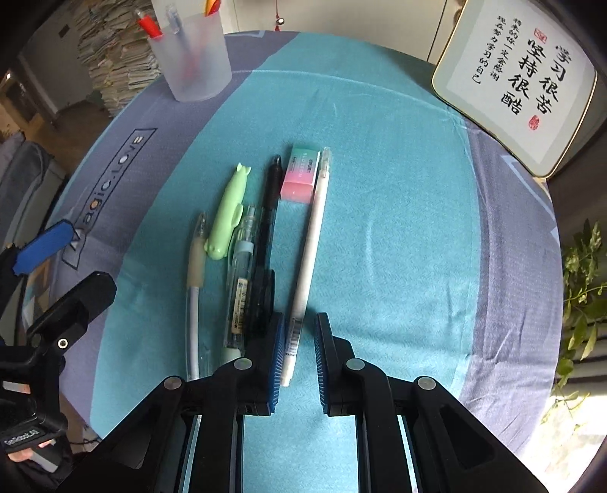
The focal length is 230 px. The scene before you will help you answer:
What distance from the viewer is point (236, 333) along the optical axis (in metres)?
0.12

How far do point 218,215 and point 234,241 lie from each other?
0.75 inches

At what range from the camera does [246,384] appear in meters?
0.07

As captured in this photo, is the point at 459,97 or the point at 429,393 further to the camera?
the point at 459,97

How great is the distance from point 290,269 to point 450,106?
0.27m

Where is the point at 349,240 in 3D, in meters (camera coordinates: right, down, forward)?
(0.030, -0.012, 0.142)

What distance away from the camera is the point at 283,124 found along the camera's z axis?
6.86 inches

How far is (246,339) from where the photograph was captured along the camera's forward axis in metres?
0.12

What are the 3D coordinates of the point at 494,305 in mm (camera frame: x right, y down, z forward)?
(141, 34, 126)

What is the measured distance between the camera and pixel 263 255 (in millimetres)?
131

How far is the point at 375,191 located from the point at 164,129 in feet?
0.69

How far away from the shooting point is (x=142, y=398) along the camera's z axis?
109mm

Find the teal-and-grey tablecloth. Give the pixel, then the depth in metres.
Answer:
(398,227), 0.144 metres

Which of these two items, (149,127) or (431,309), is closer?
(431,309)

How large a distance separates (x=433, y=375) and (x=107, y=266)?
9.52 inches

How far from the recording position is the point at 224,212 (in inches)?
5.35

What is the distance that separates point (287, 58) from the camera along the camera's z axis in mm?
218

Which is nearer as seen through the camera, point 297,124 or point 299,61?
point 297,124
